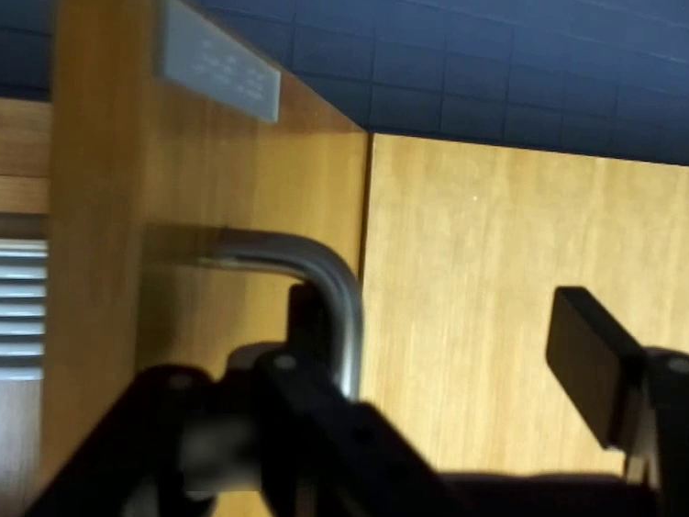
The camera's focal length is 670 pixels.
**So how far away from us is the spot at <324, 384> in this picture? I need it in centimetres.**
approx. 11.7 centimetres

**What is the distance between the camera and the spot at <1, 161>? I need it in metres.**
approx. 0.322 metres

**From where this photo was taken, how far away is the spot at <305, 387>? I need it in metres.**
approx. 0.115 metres

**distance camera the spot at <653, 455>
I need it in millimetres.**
approx. 97 millimetres

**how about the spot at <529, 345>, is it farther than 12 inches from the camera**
yes

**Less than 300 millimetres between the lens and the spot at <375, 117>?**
no

